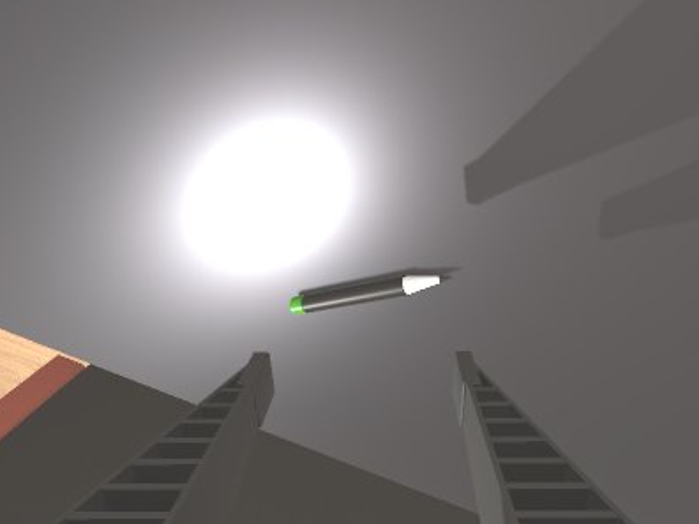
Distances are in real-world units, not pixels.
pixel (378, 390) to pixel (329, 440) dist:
0.080 m
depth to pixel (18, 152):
0.260 m
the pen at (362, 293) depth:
0.212 m
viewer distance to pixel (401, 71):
0.157 m
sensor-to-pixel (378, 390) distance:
0.264 m
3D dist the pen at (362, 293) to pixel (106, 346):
0.248 m
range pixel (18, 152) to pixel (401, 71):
0.237 m
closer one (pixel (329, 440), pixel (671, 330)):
Pixel (671, 330)
